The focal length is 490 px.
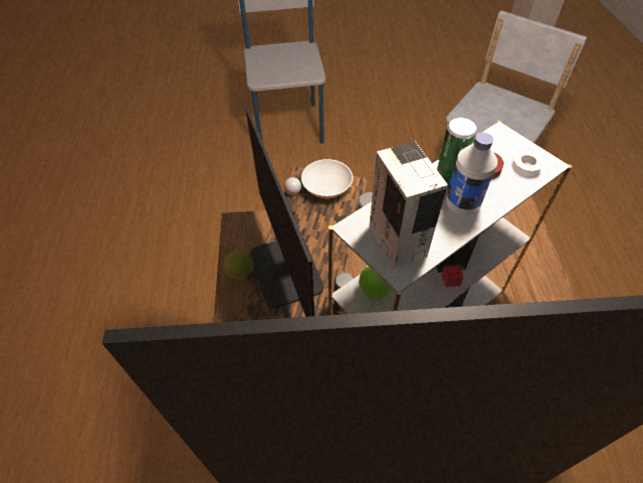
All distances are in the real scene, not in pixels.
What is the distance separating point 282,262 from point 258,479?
1.959 ft

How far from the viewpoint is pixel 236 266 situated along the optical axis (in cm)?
134.9

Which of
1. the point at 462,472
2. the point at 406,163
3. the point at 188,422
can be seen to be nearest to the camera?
the point at 406,163

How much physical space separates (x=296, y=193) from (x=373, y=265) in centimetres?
78.5

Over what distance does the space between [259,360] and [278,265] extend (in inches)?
28.14

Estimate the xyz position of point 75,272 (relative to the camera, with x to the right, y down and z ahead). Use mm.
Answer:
(-1257, 157, 2485)

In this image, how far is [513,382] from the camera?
33.76 inches

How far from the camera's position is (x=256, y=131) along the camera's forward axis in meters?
1.198

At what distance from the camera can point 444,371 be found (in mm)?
795

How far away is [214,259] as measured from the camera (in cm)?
252.5

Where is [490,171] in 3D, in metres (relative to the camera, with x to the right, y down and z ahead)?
(0.288, -0.119, 0.827)

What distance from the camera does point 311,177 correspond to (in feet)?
5.345

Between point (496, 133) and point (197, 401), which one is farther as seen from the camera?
point (496, 133)

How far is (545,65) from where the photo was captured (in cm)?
239.5

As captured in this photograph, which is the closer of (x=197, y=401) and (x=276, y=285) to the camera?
(x=197, y=401)

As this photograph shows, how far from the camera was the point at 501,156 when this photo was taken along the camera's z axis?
1.006 metres

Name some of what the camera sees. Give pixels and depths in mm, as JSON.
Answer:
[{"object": "box", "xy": [405, 203], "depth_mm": 706}, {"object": "can", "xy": [453, 146], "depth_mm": 867}, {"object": "block", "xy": [452, 276], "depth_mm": 1071}]

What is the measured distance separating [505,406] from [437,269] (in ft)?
1.052
